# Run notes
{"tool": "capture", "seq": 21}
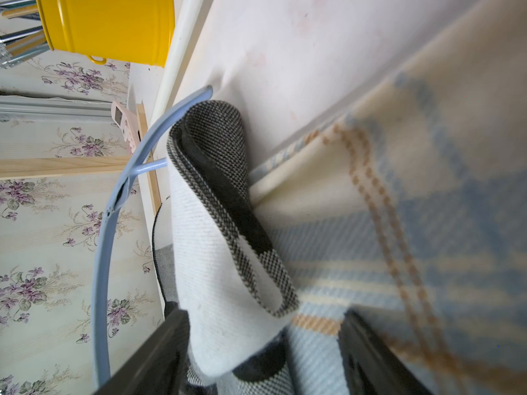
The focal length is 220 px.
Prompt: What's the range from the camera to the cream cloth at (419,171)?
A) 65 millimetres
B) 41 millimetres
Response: A

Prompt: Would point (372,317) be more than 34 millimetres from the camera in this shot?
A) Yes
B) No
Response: A

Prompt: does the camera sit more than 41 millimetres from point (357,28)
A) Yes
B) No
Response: A

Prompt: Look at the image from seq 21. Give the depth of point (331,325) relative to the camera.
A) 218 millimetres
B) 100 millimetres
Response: B

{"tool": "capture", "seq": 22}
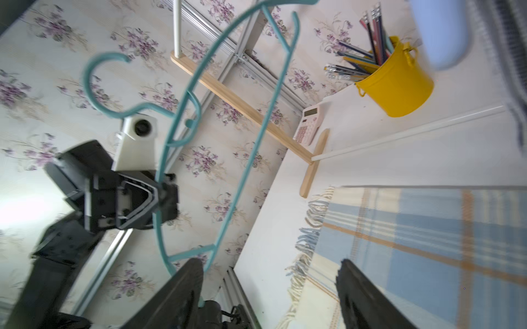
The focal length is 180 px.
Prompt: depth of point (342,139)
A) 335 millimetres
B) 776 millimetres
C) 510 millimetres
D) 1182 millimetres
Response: C

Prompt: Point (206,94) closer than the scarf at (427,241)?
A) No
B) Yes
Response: A

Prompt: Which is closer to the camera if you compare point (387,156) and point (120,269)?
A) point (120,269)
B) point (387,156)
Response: B

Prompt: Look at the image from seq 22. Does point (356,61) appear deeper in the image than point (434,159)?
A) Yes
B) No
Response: A

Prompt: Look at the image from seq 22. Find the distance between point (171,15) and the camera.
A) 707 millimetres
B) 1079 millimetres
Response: A

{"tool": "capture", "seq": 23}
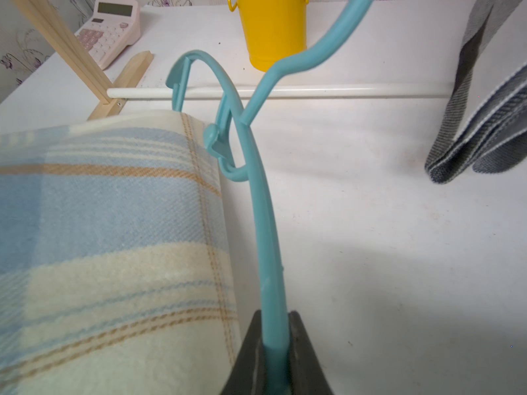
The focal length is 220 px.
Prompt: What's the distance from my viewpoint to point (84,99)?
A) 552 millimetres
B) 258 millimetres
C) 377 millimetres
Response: C

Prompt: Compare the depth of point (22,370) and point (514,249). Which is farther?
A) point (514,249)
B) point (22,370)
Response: A

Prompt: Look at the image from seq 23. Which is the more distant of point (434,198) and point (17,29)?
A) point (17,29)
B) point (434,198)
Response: A

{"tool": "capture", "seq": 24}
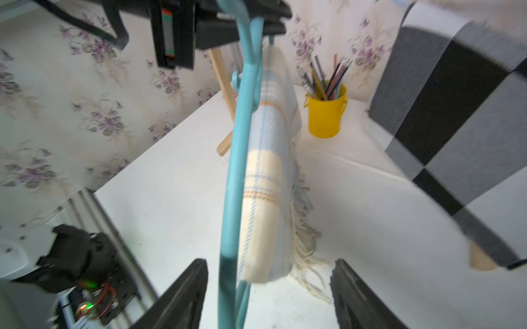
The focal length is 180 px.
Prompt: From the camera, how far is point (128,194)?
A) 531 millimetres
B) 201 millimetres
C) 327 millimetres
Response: A

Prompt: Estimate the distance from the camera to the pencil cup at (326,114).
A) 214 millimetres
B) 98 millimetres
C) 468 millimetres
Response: C

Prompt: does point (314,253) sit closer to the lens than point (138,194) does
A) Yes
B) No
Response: A

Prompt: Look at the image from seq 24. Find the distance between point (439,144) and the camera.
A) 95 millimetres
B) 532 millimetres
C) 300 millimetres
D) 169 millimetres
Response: C

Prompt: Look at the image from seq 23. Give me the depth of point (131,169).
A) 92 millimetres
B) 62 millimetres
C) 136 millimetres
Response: C

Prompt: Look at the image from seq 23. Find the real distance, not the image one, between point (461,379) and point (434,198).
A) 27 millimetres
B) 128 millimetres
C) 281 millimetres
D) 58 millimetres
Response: B

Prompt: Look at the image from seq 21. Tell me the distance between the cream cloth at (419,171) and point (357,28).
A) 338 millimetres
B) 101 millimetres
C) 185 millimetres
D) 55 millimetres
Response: D

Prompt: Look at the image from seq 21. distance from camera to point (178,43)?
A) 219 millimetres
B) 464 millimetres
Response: A

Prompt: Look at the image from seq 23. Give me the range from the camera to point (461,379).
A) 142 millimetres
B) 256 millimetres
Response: A

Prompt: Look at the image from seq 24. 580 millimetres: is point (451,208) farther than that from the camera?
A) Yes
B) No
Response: B

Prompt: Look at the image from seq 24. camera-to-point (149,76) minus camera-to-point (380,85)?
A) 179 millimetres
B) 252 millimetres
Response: B

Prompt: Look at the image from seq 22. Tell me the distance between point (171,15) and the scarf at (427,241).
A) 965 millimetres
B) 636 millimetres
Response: A

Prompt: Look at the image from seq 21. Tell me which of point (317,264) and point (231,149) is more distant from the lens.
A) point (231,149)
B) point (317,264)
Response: A

